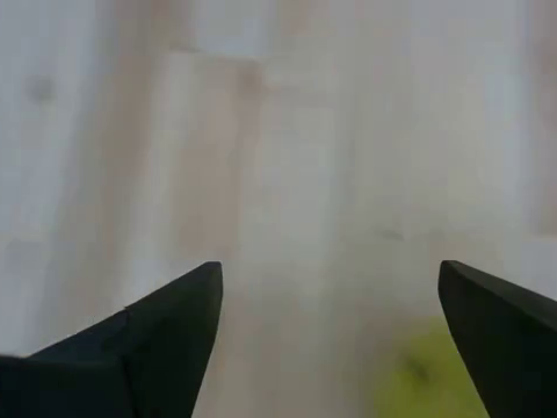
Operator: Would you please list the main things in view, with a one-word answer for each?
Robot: Gripper, planks, object
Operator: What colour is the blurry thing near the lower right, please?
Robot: It is yellowish green.
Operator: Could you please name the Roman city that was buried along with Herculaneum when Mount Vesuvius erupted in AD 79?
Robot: The city of Pompeii
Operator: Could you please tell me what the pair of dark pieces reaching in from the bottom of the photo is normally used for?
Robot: They are normally used for grasping and holding objects.
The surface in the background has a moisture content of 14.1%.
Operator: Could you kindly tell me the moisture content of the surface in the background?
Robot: The moisture content of the surface is 14.1%.
Operator: Is the spot at (427,372) less than 20 cm away from the gripper tips or not?
Robot: yep
